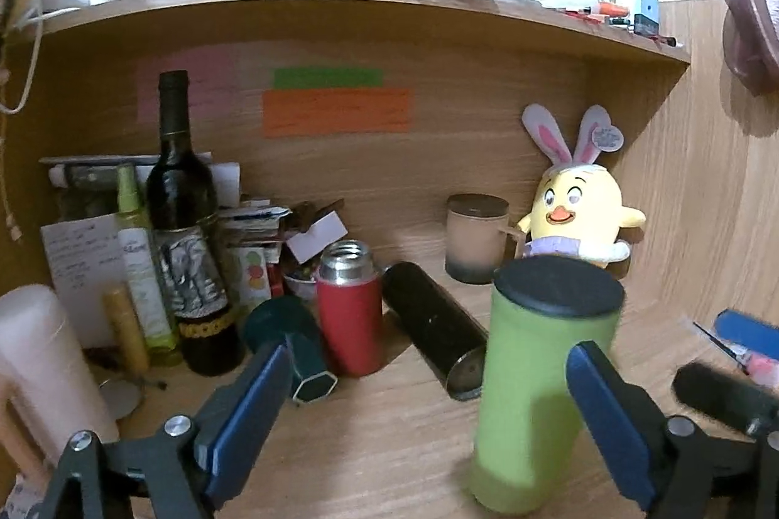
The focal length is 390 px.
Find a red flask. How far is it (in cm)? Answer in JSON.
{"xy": [351, 317], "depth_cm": 33.6}
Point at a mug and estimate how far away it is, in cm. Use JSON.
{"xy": [477, 238], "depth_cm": 52.7}
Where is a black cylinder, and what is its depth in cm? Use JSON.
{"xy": [436, 332], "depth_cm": 35.5}
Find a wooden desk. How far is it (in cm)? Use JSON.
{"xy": [367, 496], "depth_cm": 23.7}
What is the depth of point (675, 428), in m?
0.067
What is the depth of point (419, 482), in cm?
25.1
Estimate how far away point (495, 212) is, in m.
0.529
